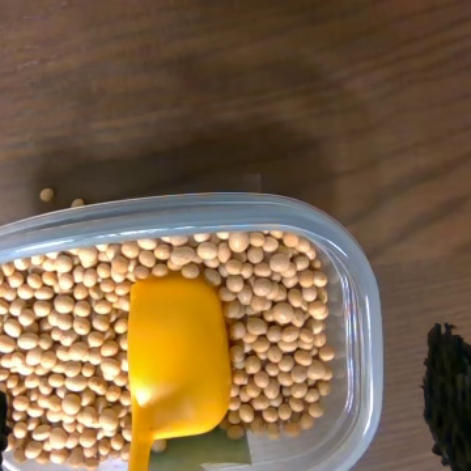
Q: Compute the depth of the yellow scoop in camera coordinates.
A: 15.1 centimetres
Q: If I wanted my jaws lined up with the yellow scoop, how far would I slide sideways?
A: 0.6 centimetres to the left
